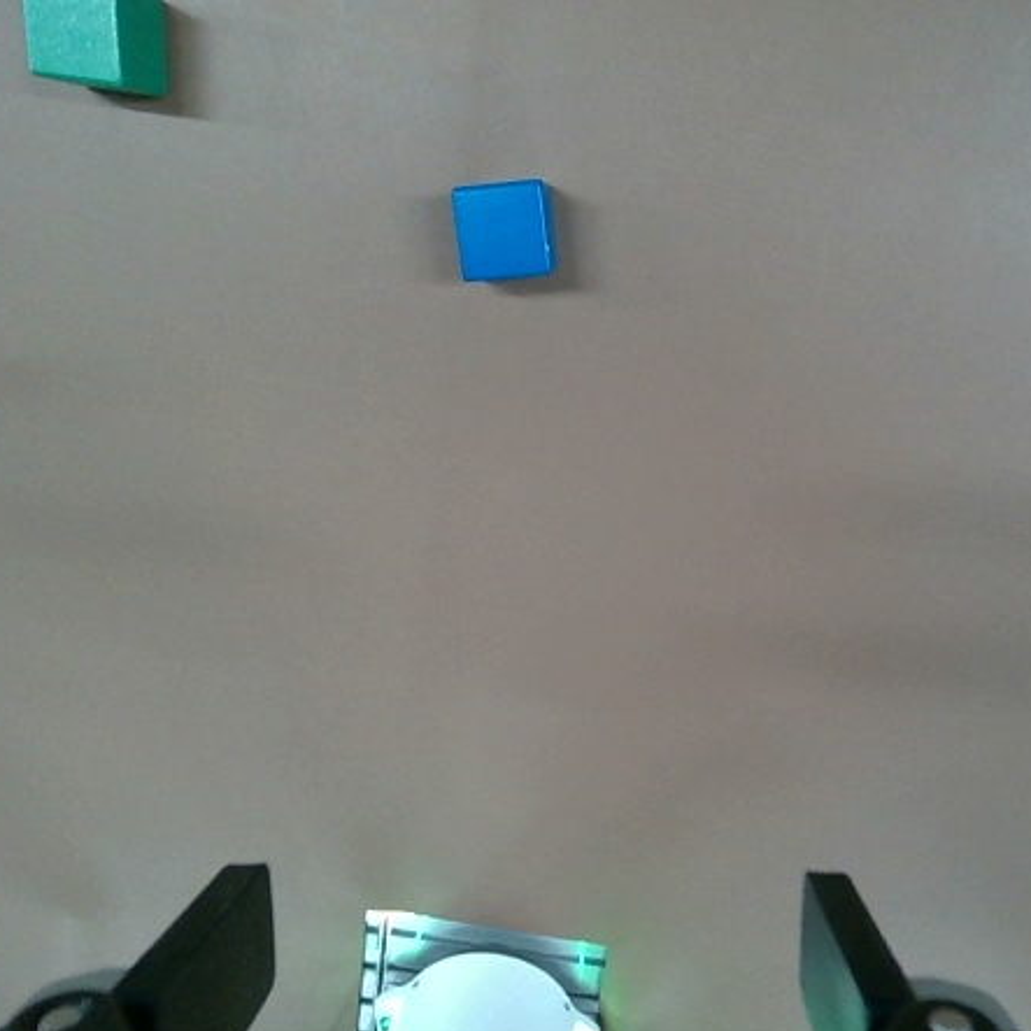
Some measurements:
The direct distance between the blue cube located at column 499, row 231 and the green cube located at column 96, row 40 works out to 22.5 cm.
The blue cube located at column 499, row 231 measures 5.4 cm across.
